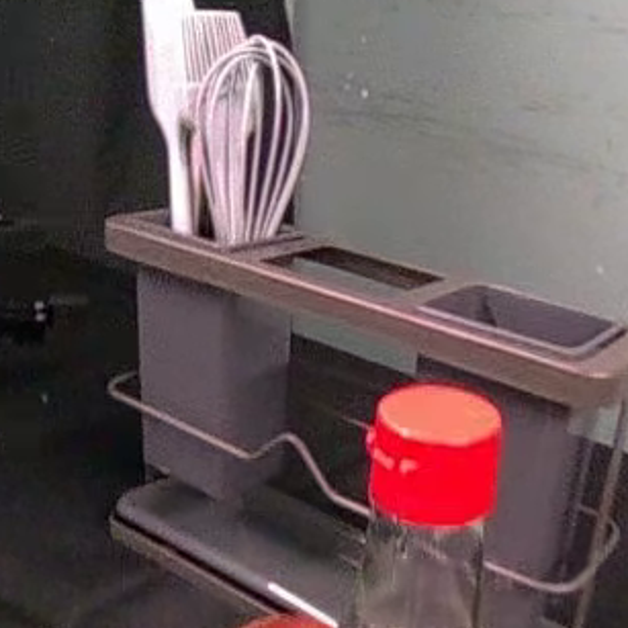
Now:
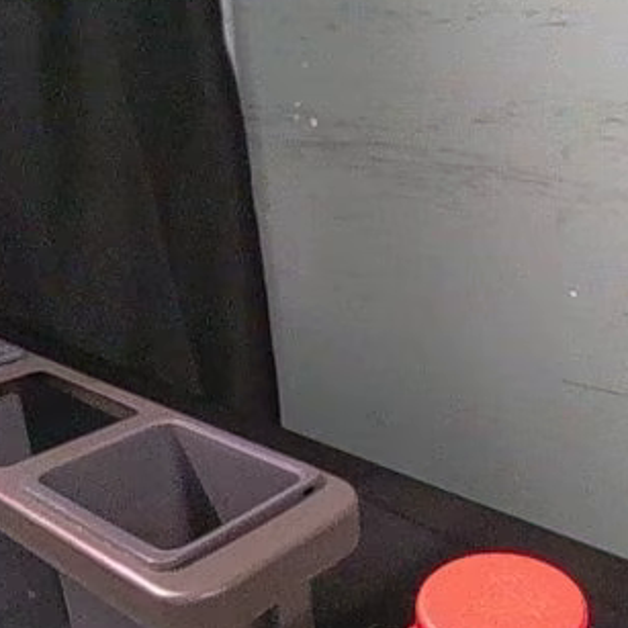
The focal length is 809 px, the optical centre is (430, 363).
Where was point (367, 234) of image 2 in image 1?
[404, 202]
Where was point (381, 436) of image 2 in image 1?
hidden
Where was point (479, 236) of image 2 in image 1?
[516, 212]
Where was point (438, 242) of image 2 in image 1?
[475, 215]
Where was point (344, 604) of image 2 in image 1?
hidden
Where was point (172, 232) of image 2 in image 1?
hidden
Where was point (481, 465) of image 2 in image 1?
hidden
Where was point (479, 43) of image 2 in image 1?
[540, 39]
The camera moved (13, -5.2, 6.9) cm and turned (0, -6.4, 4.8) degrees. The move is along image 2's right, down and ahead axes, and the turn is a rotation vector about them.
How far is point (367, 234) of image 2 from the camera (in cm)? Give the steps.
Same point in image 1: (404, 202)
Lens distortion: small
With the camera's turn undone = (404, 202) rotated by (0, 6.4, -4.8) degrees = (481, 201)
Shift in x = 481 - 367 = 114 px
Pixels from centre = 481 - 430 = 51 px
Depth = (focal length × move right - pixels from centre × move ahead) / shift = (809 × 13 - 51 × 6.9) / 114 = (10517 - 351.9) / 114 = 10165.1 / 114 = 89.2 cm
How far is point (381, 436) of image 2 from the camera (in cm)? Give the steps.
Same point in image 1: hidden, so can't triangulate
Depth ≈ 97.5 cm
